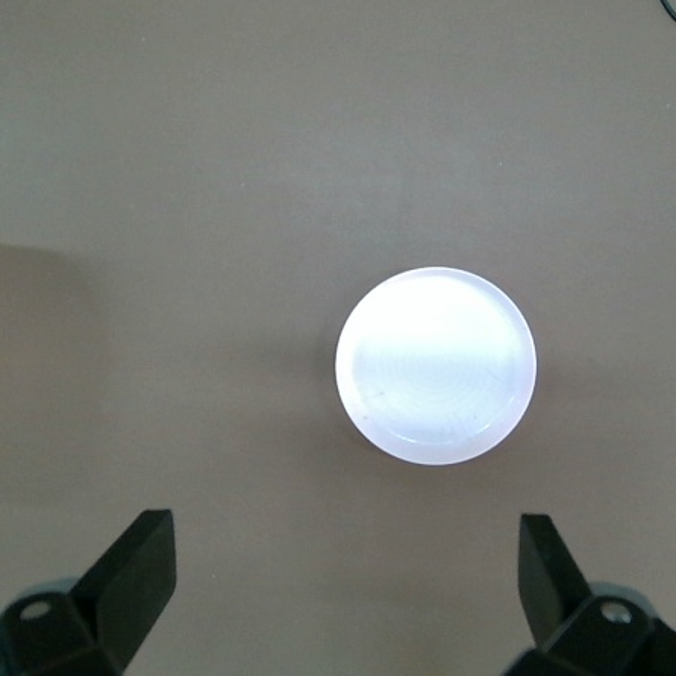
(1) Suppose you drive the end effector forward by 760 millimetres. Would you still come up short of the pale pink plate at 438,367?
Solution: no
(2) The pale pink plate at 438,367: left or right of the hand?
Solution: To grasp the pale pink plate at 438,367, the jaws have to slide right.
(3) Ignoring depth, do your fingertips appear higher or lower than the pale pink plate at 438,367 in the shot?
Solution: In the shot, the fingertips appear lower than the pale pink plate at 438,367.
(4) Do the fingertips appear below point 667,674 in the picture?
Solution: No.
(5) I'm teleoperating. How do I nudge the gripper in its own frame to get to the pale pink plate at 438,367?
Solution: Using the gripper's own axes, the move from the fingertips to the pale pink plate at 438,367 is 58 millimetres to the right, 35 millimetres down and 386 millimetres forward.
